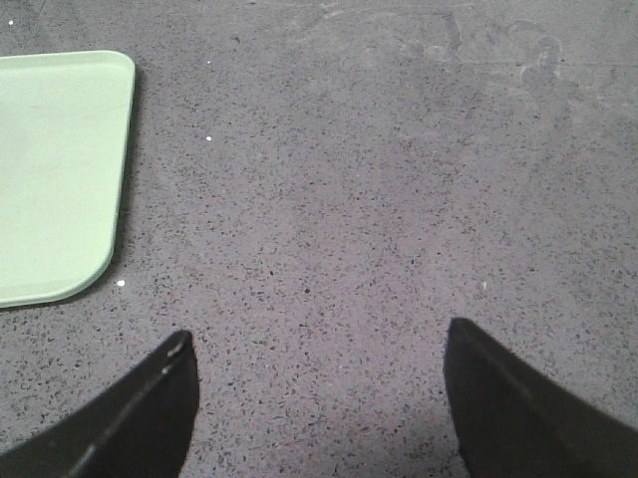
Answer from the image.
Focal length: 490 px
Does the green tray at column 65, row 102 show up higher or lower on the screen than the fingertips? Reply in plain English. In the camera image, the green tray at column 65, row 102 appears higher than the fingertips.
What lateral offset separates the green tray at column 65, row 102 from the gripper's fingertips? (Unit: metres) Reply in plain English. 0.222 meters left to line up with the green tray.
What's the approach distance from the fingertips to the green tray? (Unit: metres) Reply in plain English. 0.339 meters more.
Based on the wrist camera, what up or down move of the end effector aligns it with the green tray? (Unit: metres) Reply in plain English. 0.022 meters up in the tool frame.
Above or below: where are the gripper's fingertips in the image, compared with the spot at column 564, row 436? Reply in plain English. In the image, the gripper's fingertips are above the spot at column 564, row 436.
